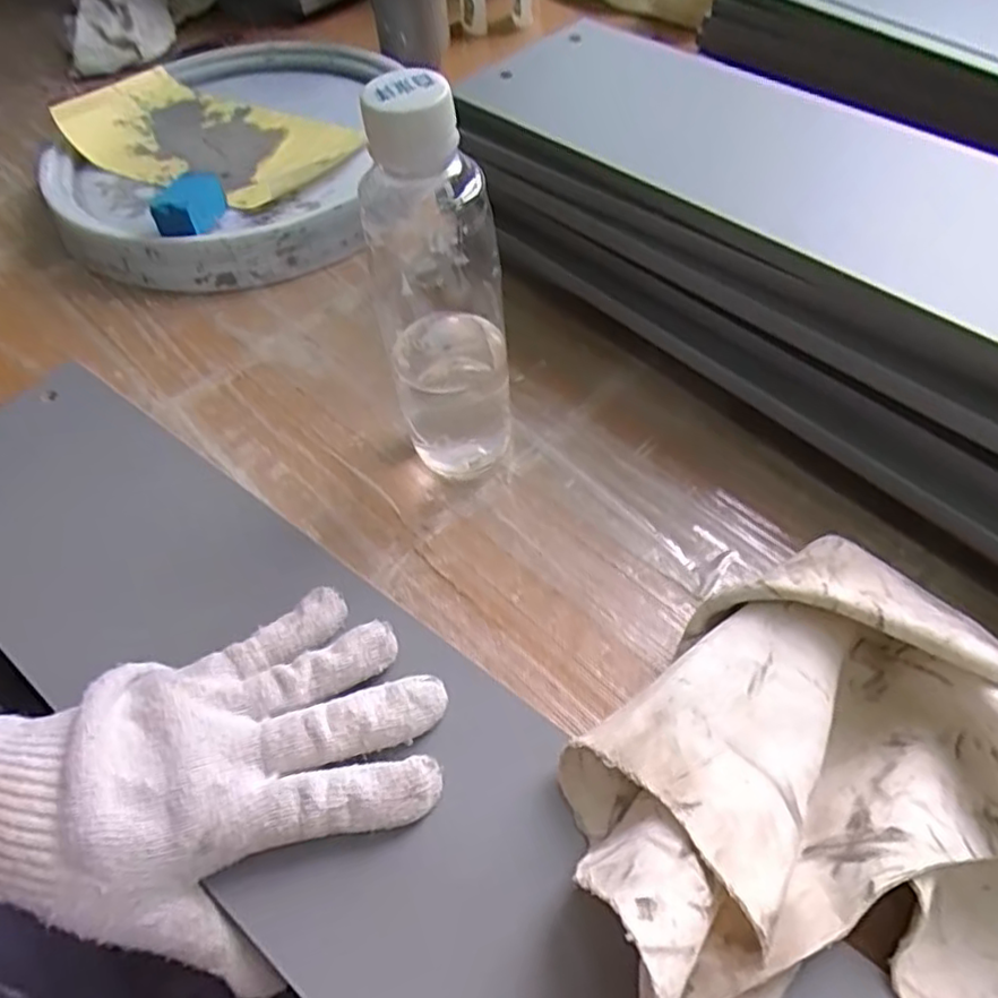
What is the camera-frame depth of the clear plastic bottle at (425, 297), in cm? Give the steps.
Edges: (402, 67), (470, 477)
True size across the line of sight ≈ 18.5 cm
Apparent size = √((470 - 402)² + (477 - 67)²) = 416 px
Focal length ≈ 720 px
Depth = focal length · true size / apparent size = 720 · 18.5 / 416 = 32.0 cm
